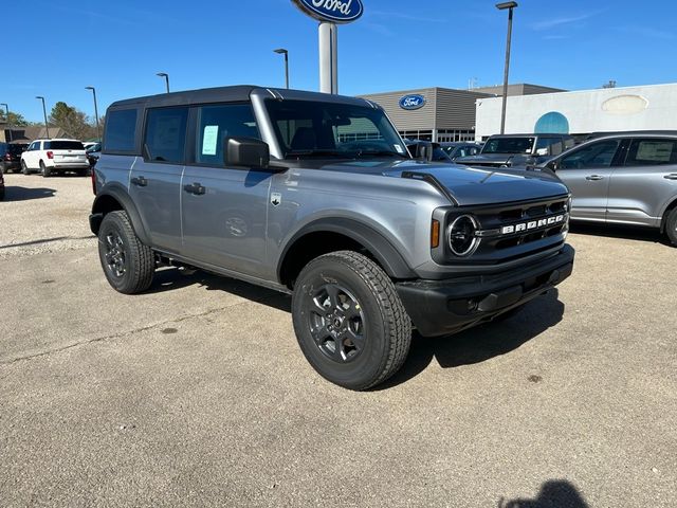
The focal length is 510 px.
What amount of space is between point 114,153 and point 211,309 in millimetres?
1994

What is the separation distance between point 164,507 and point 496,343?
9.01 feet

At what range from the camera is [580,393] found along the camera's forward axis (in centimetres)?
326

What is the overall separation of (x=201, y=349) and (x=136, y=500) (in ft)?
5.69

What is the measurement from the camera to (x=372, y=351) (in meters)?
3.07

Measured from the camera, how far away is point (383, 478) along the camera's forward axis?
97.1 inches

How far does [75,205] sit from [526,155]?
36.3 ft

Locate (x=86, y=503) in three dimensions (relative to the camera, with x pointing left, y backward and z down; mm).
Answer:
(1129, -2289, 1115)

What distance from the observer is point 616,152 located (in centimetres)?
798

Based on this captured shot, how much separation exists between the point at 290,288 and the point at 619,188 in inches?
246

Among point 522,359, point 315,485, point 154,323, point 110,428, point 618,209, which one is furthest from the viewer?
point 618,209

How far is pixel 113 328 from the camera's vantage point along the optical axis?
4449 mm

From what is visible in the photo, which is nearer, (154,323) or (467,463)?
(467,463)

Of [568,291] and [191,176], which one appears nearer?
[191,176]

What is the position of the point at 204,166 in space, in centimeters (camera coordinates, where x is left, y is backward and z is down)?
(111, -423, -72)

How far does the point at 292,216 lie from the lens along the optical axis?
11.5 ft

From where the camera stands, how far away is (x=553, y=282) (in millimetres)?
3480

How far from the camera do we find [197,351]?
13.0 feet

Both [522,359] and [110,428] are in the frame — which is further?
[522,359]

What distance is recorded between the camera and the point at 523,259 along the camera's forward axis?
127 inches

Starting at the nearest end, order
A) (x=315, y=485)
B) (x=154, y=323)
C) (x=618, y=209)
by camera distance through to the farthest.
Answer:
1. (x=315, y=485)
2. (x=154, y=323)
3. (x=618, y=209)

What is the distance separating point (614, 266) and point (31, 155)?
82.9 ft

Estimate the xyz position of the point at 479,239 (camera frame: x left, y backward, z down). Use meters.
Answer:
(-0.81, -2.93, -0.08)
